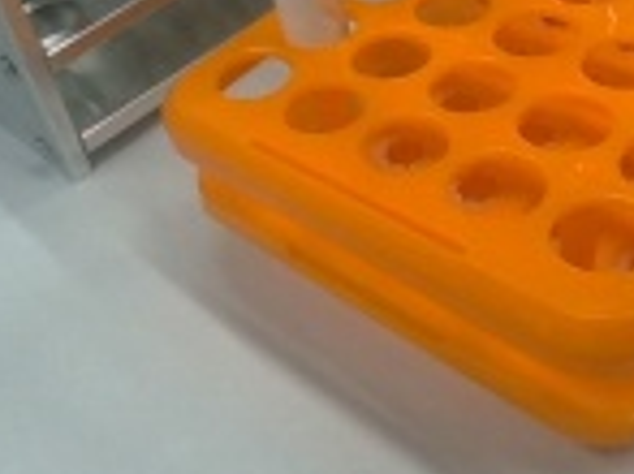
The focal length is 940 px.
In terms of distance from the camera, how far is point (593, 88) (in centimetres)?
19.5

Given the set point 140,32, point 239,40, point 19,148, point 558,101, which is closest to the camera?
point 558,101

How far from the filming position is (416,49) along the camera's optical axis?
21.9cm

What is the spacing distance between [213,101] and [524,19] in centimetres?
7.3

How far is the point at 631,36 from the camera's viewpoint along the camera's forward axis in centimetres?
20.6

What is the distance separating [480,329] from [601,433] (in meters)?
0.029

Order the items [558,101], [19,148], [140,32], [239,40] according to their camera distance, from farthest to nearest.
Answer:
[19,148]
[140,32]
[239,40]
[558,101]

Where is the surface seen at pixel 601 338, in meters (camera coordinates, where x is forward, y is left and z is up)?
(0.157, -0.046, -0.016)

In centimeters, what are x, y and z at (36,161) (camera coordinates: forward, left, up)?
(28.7, 8.8, 2.4)

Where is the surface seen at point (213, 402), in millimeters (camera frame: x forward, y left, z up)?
(214, 24, -38)

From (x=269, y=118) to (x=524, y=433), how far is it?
8.5cm

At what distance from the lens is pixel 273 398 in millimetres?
213

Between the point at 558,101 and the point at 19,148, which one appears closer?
the point at 558,101

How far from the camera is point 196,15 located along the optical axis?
28.1 centimetres

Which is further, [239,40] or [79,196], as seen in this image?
[79,196]

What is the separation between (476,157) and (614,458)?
0.218 ft

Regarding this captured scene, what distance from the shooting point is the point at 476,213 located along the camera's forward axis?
185mm

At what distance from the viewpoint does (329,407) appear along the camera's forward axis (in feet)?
0.688

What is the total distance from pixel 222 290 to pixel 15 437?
0.202 ft

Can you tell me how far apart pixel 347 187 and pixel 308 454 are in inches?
2.31

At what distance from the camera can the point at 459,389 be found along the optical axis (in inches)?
8.20

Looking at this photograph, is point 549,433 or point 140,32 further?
point 140,32

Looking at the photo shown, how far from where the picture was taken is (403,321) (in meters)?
0.200
